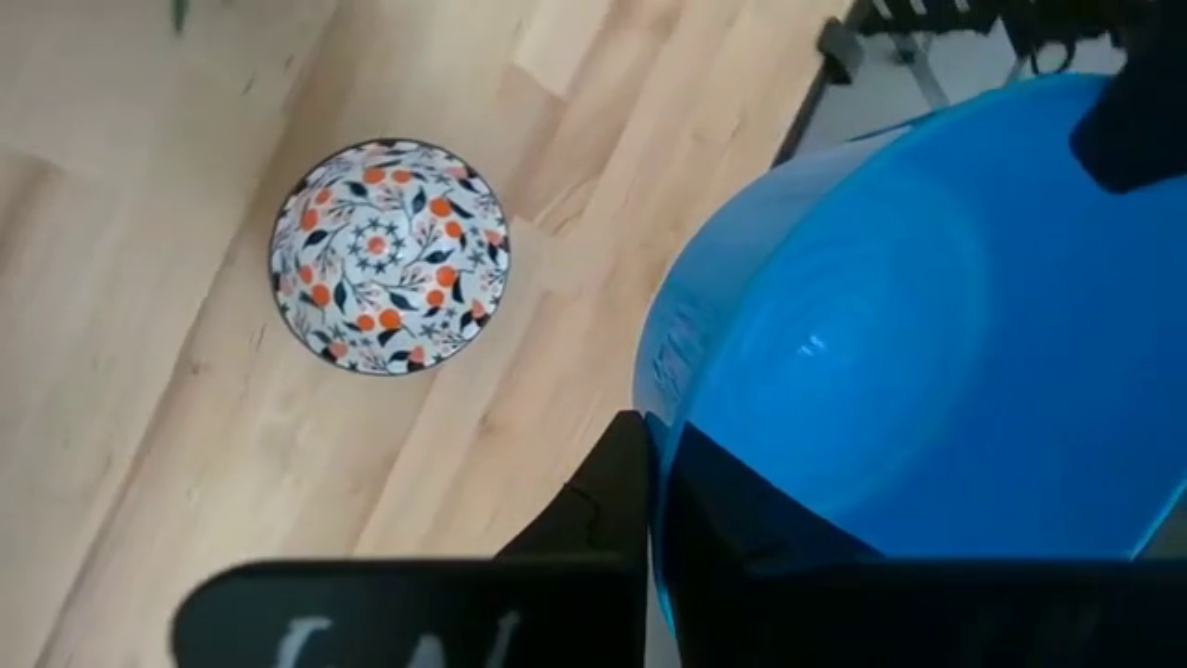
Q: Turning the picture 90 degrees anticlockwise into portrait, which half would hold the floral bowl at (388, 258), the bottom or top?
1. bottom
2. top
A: 1. bottom
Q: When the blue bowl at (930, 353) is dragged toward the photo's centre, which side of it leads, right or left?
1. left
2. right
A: 1. left
